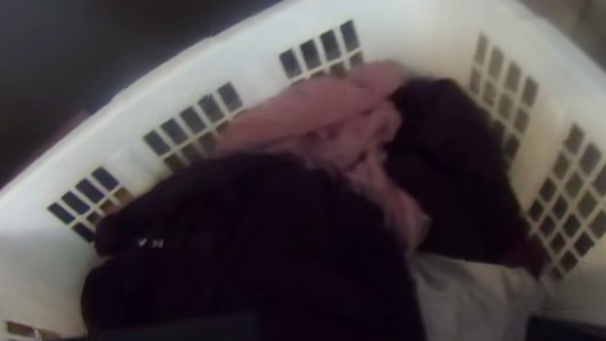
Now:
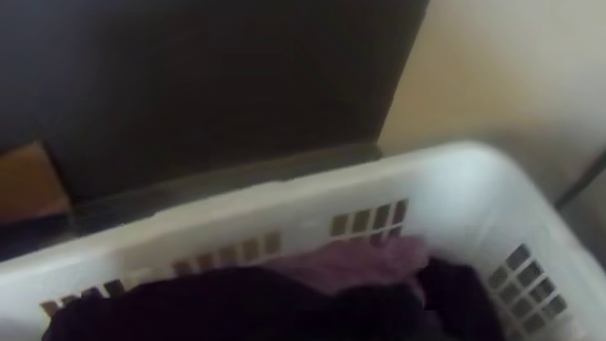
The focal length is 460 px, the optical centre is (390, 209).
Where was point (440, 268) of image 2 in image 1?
[415, 87]
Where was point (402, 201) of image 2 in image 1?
[347, 24]
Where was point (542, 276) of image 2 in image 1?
[506, 60]
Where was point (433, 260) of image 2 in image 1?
[410, 81]
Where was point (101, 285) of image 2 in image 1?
[90, 176]
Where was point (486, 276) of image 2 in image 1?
[466, 83]
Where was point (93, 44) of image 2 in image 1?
[98, 9]
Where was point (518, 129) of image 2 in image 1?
out of view
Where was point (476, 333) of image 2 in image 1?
[461, 142]
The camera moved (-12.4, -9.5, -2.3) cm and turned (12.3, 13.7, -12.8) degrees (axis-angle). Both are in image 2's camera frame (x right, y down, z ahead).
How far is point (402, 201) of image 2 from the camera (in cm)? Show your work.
In image 1: (347, 24)
Lens distortion: too large to triangulate
Depth by eye ≈ 44.9 cm
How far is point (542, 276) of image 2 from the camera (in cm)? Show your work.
In image 1: (506, 60)
Lens distortion: too large to triangulate
Depth by eye ≈ 43.1 cm
